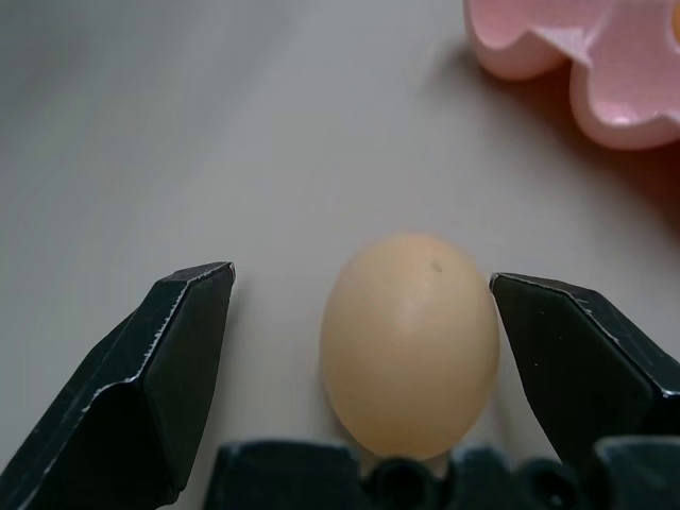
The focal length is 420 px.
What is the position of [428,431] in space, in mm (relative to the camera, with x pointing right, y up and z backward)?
(17, -33, -76)

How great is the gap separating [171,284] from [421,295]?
0.04 metres

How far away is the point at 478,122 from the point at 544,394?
100 millimetres

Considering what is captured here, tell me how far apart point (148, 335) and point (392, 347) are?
4.1cm

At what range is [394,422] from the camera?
0.08 meters

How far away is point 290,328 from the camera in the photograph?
0.11 meters

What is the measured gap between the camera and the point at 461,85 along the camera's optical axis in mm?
156

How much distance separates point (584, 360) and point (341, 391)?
0.04m

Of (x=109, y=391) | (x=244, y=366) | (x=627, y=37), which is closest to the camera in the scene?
(x=109, y=391)

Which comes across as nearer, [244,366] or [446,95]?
[244,366]

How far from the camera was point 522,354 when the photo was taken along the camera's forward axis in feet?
0.29

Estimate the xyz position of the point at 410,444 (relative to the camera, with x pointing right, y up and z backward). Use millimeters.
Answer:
(14, -35, -77)

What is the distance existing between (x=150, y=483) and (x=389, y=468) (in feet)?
0.12

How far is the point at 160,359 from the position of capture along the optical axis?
6.1cm

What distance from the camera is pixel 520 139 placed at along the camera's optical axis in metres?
0.15

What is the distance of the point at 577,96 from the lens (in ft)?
0.41

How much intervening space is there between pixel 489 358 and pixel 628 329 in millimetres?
23

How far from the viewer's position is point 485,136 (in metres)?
0.14

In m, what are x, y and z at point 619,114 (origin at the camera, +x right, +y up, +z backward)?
(0.086, 0.042, -0.126)

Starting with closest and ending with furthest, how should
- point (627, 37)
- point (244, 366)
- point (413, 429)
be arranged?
1. point (413, 429)
2. point (244, 366)
3. point (627, 37)

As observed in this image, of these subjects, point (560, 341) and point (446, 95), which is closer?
point (560, 341)

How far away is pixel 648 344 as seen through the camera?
0.204 feet

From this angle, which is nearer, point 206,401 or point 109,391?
point 109,391
